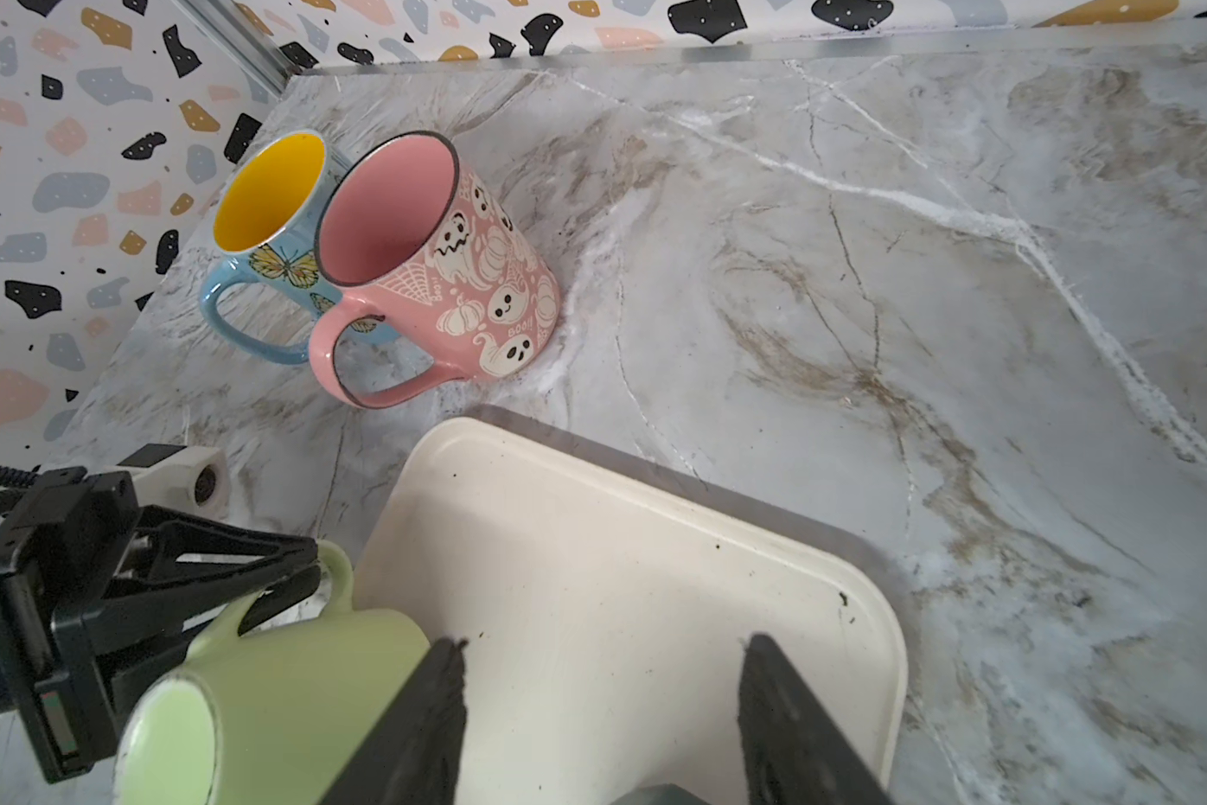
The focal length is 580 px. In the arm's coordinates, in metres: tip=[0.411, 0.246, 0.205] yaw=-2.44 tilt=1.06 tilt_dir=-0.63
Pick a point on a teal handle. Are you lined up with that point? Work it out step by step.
Teal handle: at (231, 272)
Spot straight below the gripper: (770, 694)
Offset right in the picture ≈ -0.268 m
Offset up in the picture ≈ 0.205 m
Picture right, in the arm's axes = (cos(yaw), sin(yaw)) = (cos(-2.44), sin(-2.44)) = (-0.764, -0.645)
Picture up, in the arm's axes = (-sin(yaw), cos(yaw)) = (0.645, -0.764)
Move = offset right · picture right + offset up · picture up = -0.268 · (-0.764, -0.645) + 0.205 · (0.645, -0.764) = (0.337, 0.016) m
Goal = tip + move = (0.411, 0.246) + (0.337, 0.016) = (0.748, 0.262) m
Distance to move = √(0.337² + 0.016²) = 0.337 m
Lined up (within 0.02 m)? 0.337 ≥ 0.02, so no
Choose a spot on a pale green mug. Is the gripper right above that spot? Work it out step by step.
Pale green mug: at (254, 719)
Spot straight below the gripper: (770, 694)
Offset right in the picture ≈ -0.175 m
Offset up in the picture ≈ -0.007 m
Picture right, in the arm's axes = (cos(yaw), sin(yaw)) = (cos(-2.44), sin(-2.44)) = (-0.764, -0.645)
Picture up, in the arm's axes = (-sin(yaw), cos(yaw)) = (0.645, -0.764)
Move = offset right · picture right + offset up · picture up = -0.175 · (-0.764, -0.645) + (-0.007) · (0.645, -0.764) = (0.129, 0.118) m
Goal = tip + move = (0.411, 0.246) + (0.129, 0.118) = (0.540, 0.364) m
Distance to move = √(0.129² + 0.118²) = 0.175 m
Lined up (within 0.02 m)? 0.175 ≥ 0.02, so no
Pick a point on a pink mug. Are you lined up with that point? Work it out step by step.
Pink mug: at (427, 258)
Spot straight below the gripper: (770, 694)
Offset right in the picture ≈ -0.112 m
Offset up in the picture ≈ 0.162 m
Picture right, in the arm's axes = (cos(yaw), sin(yaw)) = (cos(-2.44), sin(-2.44)) = (-0.764, -0.645)
Picture up, in the arm's axes = (-sin(yaw), cos(yaw)) = (0.645, -0.764)
Move = offset right · picture right + offset up · picture up = -0.112 · (-0.764, -0.645) + 0.162 · (0.645, -0.764) = (0.190, -0.052) m
Goal = tip + move = (0.411, 0.246) + (0.190, -0.052) = (0.601, 0.194) m
Distance to move = √(0.190² + (-0.052)²) = 0.197 m
Lined up (within 0.02 m)? 0.197 ≥ 0.02, so no
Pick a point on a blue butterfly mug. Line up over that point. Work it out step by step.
Blue butterfly mug: at (277, 197)
Spot straight below the gripper: (770, 694)
Offset right in the picture ≈ -0.257 m
Offset up in the picture ≈ 0.262 m
Picture right, in the arm's axes = (cos(yaw), sin(yaw)) = (cos(-2.44), sin(-2.44)) = (-0.764, -0.645)
Picture up, in the arm's axes = (-sin(yaw), cos(yaw)) = (0.645, -0.764)
Move = offset right · picture right + offset up · picture up = -0.257 · (-0.764, -0.645) + 0.262 · (0.645, -0.764) = (0.365, -0.034) m
Goal = tip + move = (0.411, 0.246) + (0.365, -0.034) = (0.776, 0.212) m
Distance to move = √(0.365² + (-0.034)²) = 0.367 m
Lined up before the move (within 0.02 m)? 0.367 ≥ 0.02, so no
